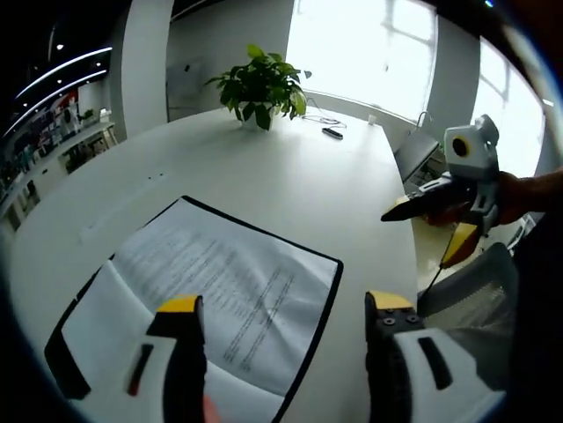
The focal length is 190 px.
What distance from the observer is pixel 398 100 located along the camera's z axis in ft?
5.140

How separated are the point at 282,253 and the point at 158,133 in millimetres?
844

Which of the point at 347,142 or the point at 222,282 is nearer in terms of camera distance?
the point at 222,282

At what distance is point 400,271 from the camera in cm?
24.6

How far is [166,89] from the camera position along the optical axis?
2307 millimetres

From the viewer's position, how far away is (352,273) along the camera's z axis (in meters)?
0.242

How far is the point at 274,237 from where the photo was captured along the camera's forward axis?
282 millimetres

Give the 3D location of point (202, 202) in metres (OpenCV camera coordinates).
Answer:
(-0.153, -0.017, 0.326)

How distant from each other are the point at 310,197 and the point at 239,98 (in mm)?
495

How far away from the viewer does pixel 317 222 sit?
317 mm

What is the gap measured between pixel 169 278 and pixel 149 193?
24.1cm

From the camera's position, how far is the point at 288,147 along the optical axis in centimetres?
58.7

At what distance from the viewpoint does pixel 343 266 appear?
0.250 meters

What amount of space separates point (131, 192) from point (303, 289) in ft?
1.389

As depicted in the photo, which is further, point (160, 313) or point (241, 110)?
point (241, 110)

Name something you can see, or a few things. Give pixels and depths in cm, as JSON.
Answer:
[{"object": "folder", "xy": [229, 282], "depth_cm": 20.4}]

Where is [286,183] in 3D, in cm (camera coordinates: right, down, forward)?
(0.5, -6.1, 40.6)

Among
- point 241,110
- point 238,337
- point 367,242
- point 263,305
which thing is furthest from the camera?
point 241,110
